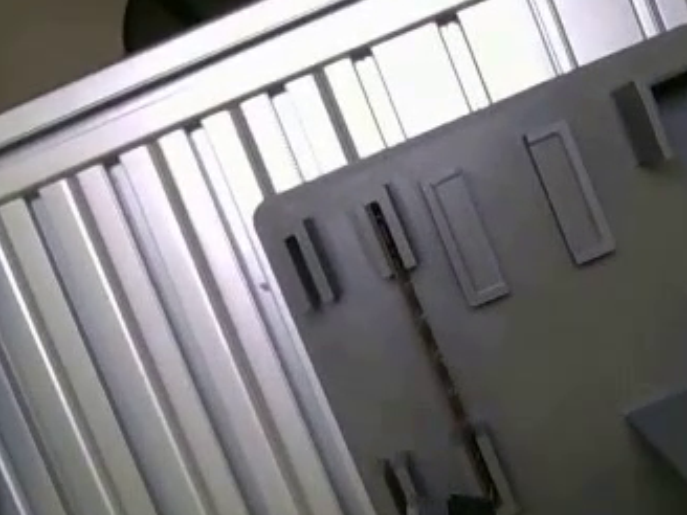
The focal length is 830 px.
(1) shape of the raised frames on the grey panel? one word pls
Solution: rectangular
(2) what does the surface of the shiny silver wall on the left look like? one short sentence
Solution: It has parallel ridges and grooves running along it.
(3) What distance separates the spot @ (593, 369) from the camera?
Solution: 34.7 cm.
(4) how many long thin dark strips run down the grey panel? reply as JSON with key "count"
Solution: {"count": 1}
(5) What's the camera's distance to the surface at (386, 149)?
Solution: 35.1 cm.
